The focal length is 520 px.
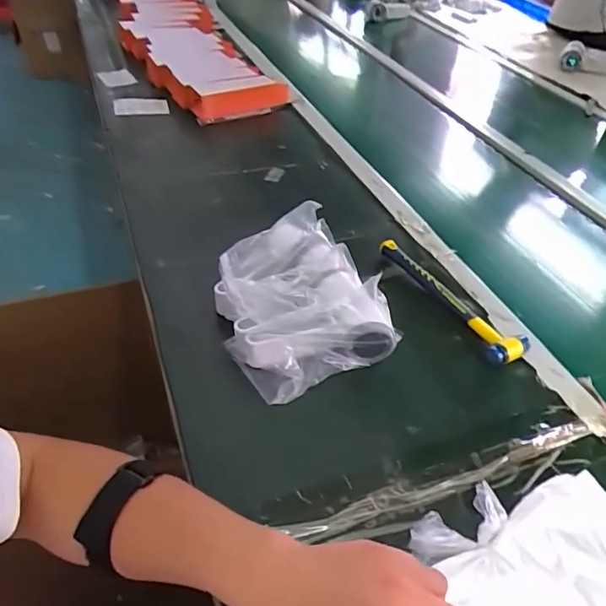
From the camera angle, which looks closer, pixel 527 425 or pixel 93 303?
pixel 527 425

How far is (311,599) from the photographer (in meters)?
0.304

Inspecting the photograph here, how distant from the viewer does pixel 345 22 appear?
2510 millimetres

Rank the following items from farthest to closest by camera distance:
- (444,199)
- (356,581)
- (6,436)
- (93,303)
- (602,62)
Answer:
1. (444,199)
2. (602,62)
3. (93,303)
4. (6,436)
5. (356,581)

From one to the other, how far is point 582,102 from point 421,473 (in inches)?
44.10

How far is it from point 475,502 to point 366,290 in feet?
0.813

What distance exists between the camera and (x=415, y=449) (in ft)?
1.718

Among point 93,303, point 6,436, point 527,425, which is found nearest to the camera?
point 6,436

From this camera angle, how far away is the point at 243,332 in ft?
1.877

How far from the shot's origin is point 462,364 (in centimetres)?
60.0

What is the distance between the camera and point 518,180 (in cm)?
216.0

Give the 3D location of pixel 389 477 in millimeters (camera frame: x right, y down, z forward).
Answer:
(83, 167, 494)

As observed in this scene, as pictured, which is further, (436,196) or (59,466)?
(436,196)

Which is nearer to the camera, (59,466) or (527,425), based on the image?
(59,466)

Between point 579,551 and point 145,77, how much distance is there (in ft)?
3.923

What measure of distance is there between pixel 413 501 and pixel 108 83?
1.145 metres

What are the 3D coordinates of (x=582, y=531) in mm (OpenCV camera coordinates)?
(215, 175, 396)

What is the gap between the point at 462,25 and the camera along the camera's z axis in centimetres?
186.5

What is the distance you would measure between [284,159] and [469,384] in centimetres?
60.2

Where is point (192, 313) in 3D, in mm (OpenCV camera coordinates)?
(-150, 14, 703)

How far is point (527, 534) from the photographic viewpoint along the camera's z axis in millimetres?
398

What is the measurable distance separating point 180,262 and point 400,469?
406 millimetres

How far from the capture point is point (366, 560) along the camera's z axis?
0.329 meters
